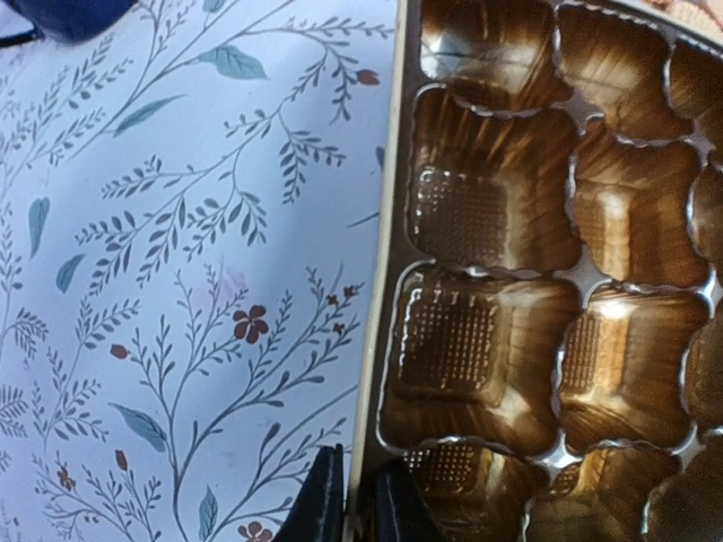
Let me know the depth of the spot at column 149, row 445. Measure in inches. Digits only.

5.3

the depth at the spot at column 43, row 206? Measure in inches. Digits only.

6.0

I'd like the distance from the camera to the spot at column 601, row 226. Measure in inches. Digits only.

4.5

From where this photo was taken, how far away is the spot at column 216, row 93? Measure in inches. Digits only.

5.9

